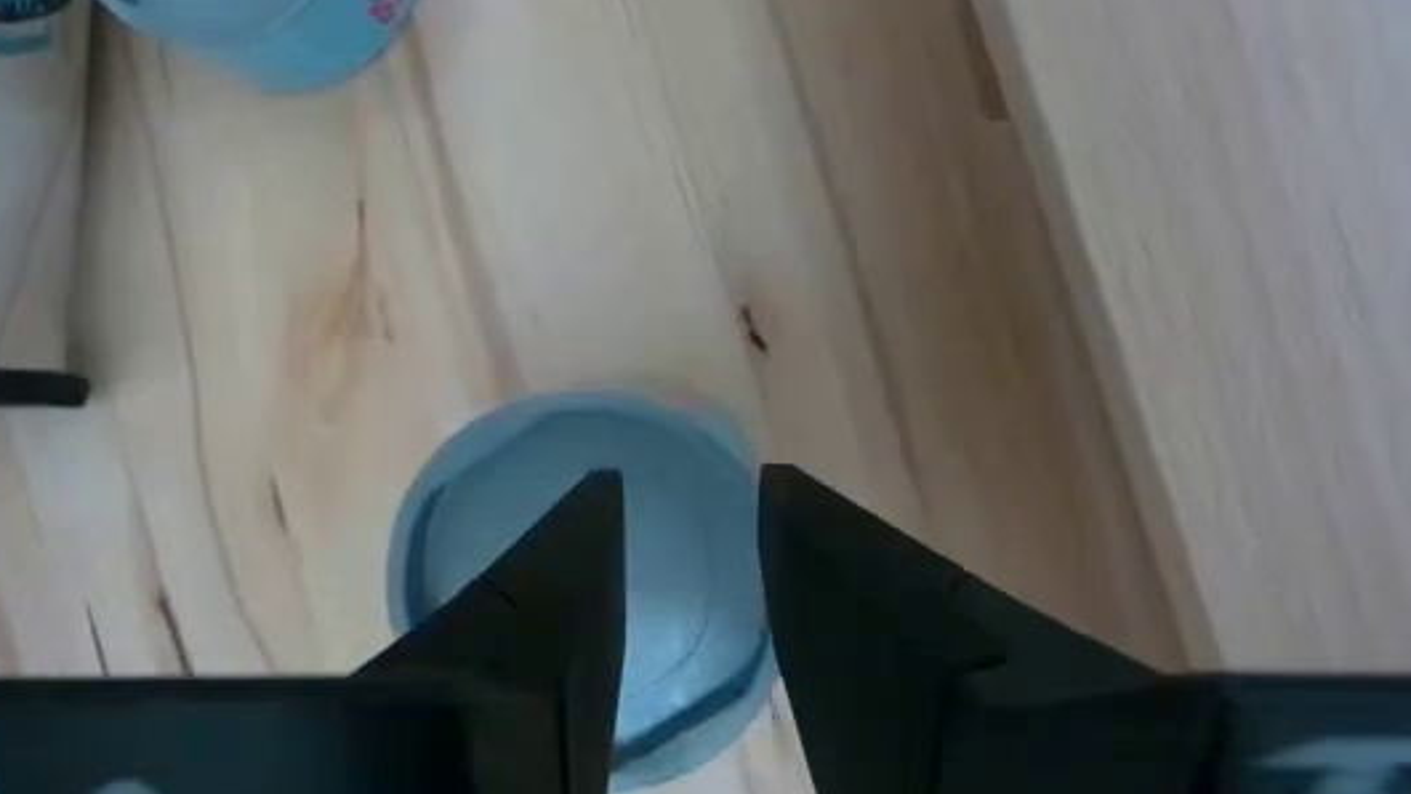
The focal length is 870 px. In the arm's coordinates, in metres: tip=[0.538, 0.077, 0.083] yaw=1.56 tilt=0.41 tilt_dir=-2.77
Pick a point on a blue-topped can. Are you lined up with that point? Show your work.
Blue-topped can: pixel (525, 459)
Where the gripper would land: (704, 478)
Offset right in the image ≈ -0.029 m
Offset up in the image ≈ 0.003 m
Image right, in the arm's axes = (cos(yaw), sin(yaw)) = (cos(1.56), sin(1.56)) = (0.011, 1.000)
Image up, in the arm's axes = (-sin(yaw), cos(yaw)) = (-1.000, 0.011)
Move = offset right · image right + offset up · image up = -0.029 · (0.011, 1.000) + 0.003 · (-1.000, 0.011) = (-0.003, -0.029) m
Goal = tip + move = (0.538, 0.077) + (-0.003, -0.029) = (0.535, 0.048) m
Length of the move = √((-0.003)² + (-0.029)²) = 0.029 m
Lined up (within 0.02 m)? 0.029 ≥ 0.02, so no
